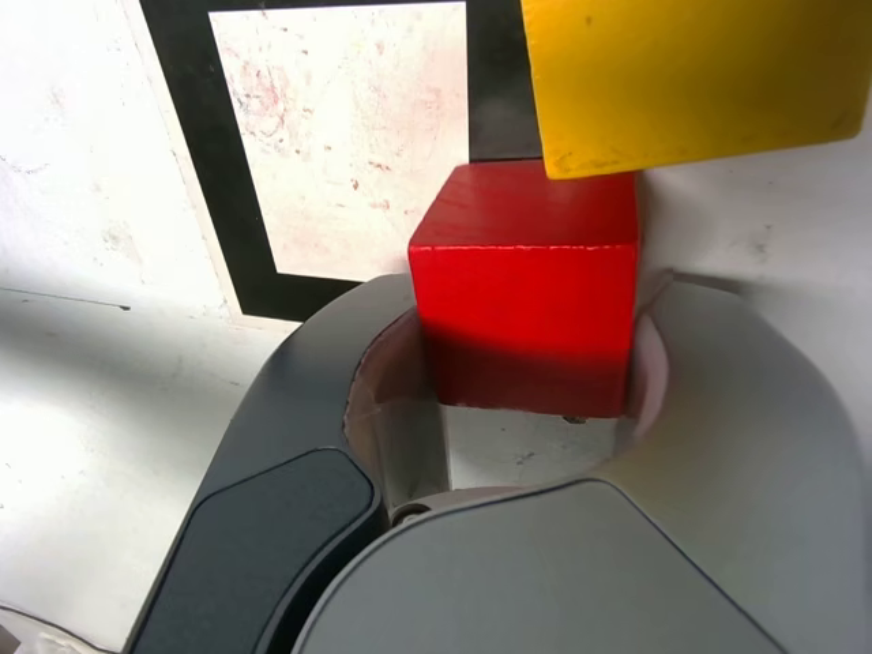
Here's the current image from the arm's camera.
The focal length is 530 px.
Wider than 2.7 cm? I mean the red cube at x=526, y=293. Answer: Yep
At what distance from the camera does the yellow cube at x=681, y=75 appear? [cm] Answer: 7
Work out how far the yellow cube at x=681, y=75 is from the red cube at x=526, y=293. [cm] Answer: 4
